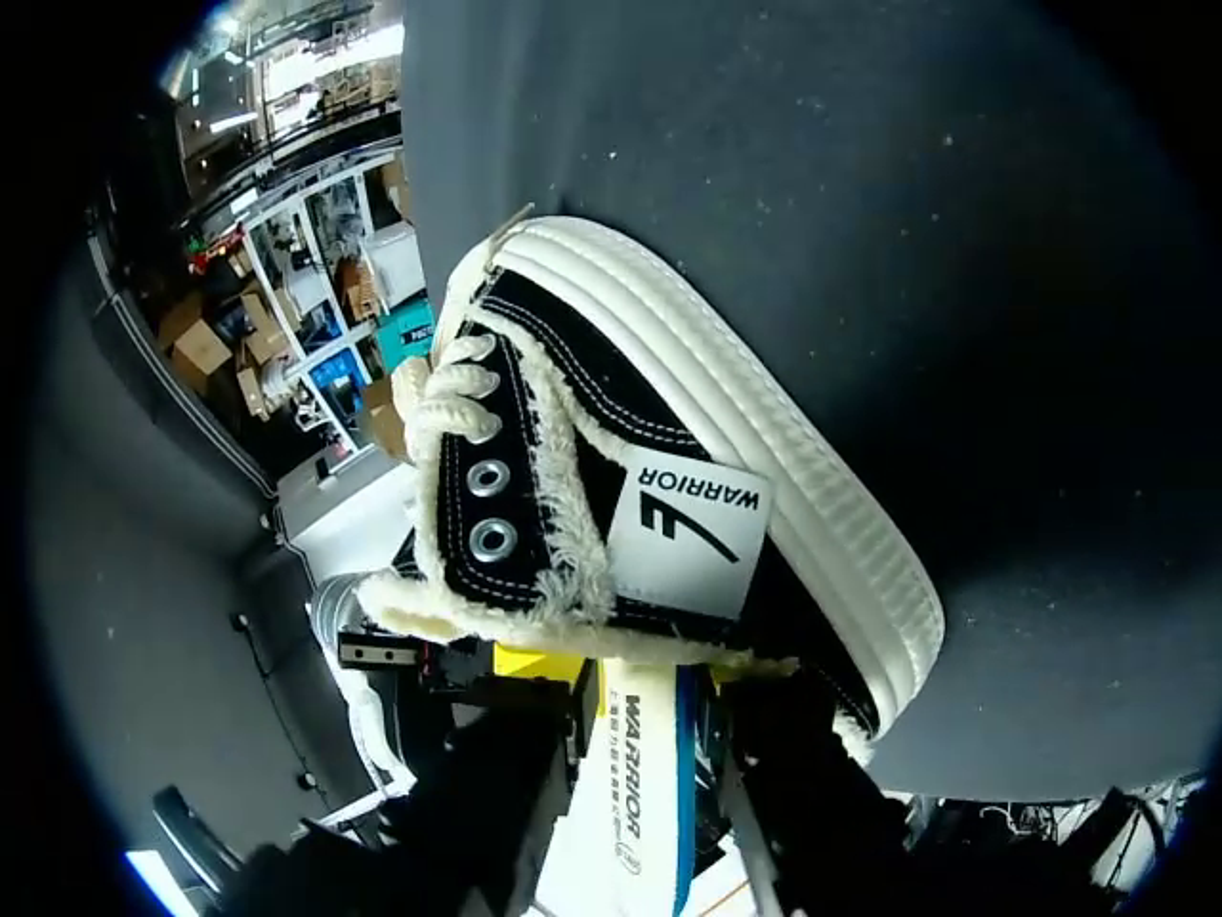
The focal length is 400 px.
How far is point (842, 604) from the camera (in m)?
0.08
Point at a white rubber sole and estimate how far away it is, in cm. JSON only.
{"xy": [833, 533], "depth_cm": 8.7}
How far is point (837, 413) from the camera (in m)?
0.10
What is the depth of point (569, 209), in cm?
13.5
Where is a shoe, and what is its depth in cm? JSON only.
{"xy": [583, 362], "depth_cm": 10.8}
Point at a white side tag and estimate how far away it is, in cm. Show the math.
Position in the image: (690, 524)
Edge pixels: (615, 517), (758, 551)
Apparent size = √((758 - 615)² + (551 - 517)²) = 147 px
Actual size ≈ 3.3 cm
Distance from the camera = focal length × actual size / apparent size = 400 × 3.3 / 147 = 9.0 cm
